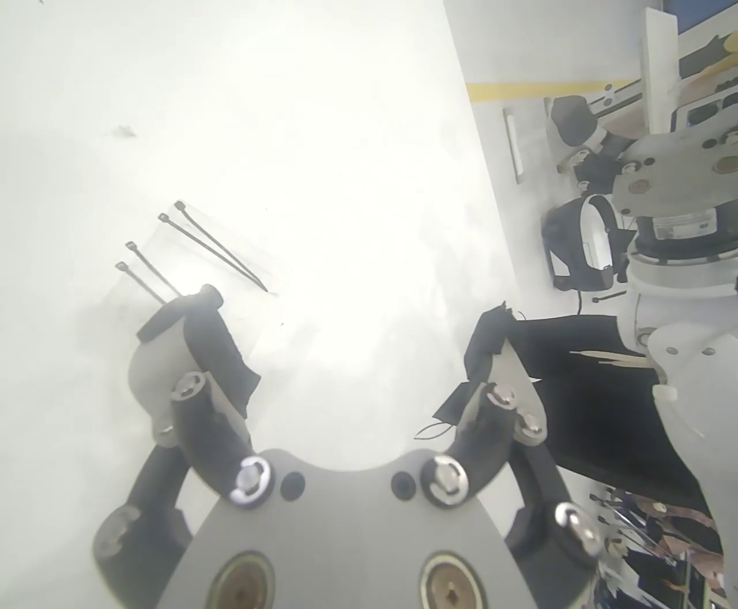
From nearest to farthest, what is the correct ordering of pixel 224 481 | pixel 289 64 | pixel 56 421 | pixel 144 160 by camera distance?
pixel 224 481
pixel 56 421
pixel 144 160
pixel 289 64

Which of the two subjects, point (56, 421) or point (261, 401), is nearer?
point (56, 421)

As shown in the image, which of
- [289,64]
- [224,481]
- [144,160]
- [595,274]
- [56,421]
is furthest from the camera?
[595,274]

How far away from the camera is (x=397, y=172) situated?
1.116 feet

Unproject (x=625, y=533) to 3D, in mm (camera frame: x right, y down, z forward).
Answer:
(3125, 2665, 2959)

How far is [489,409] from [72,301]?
25.5cm

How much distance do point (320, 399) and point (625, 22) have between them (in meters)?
5.238

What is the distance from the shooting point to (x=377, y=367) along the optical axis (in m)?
0.320

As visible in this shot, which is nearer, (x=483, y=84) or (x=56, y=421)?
(x=56, y=421)

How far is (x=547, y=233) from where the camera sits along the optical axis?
80.80 inches

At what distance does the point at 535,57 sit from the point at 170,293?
9.930 feet

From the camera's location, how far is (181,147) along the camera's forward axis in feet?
0.692

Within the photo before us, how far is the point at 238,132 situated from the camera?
0.770 feet

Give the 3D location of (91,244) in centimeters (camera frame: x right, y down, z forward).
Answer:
(-18.6, -4.1, 18.1)

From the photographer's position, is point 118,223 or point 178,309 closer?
point 178,309

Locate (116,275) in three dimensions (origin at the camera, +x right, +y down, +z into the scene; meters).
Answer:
(-0.175, -0.019, 0.188)

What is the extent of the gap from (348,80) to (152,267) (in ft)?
0.965

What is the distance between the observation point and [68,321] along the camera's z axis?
17.4 cm

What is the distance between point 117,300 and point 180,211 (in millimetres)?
82

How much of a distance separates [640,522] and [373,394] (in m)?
4.703

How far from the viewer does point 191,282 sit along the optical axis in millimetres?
213

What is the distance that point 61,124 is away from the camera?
0.572ft

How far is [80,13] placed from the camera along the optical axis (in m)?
0.180
